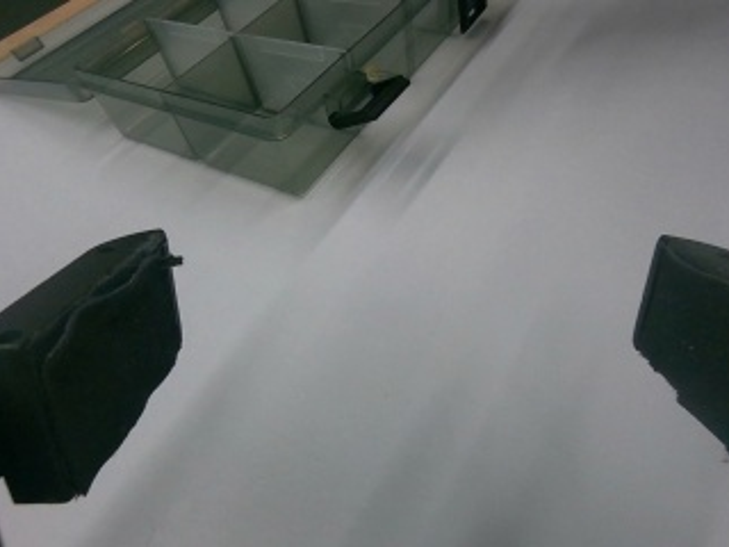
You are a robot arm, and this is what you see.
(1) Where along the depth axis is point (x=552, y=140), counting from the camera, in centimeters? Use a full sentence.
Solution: From the lens, point (x=552, y=140) is about 21.3cm away.
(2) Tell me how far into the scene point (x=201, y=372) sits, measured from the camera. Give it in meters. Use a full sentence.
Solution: Relative to the camera, point (x=201, y=372) sits at a depth of 0.170m.
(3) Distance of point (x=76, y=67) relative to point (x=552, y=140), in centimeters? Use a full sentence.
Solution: Taking depth into account, point (x=552, y=140) and point (x=76, y=67) are 22.3cm apart.
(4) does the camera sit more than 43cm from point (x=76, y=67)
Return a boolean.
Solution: False
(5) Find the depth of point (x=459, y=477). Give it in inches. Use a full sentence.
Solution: The camera sees point (x=459, y=477) at a depth of 5.3in.
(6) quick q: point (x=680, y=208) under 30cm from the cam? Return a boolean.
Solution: True
